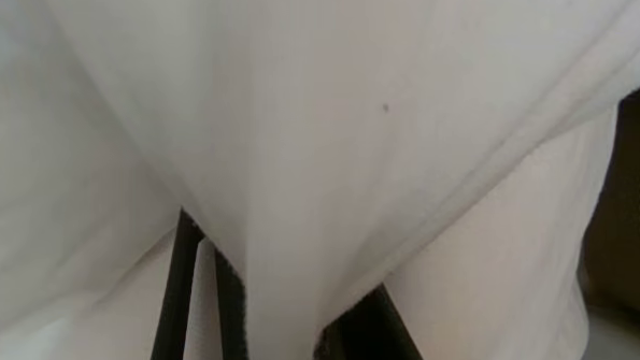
Input: How far away from the viewer does the spot at (611, 221) sit?
[a] 493 mm [b] 863 mm [c] 161 mm [d] 282 mm
Output: [b] 863 mm
Input: Camera distance of the spot at (624, 242)?
[a] 849 mm [b] 219 mm [c] 541 mm [d] 344 mm
Output: [a] 849 mm
Input: Depth estimate for the spot at (603, 254), please.
[a] 1858 mm [b] 895 mm
Output: [b] 895 mm
Input: Compute the depth of the spot at (622, 317) in camera coordinates.
[a] 3426 mm [b] 865 mm [c] 1722 mm [d] 435 mm
Output: [b] 865 mm
Input: Give an estimate of the distance between the spot at (622, 317) and the spot at (603, 254).
[a] 78 mm [b] 38 mm [c] 18 mm [d] 9 mm
Output: [a] 78 mm
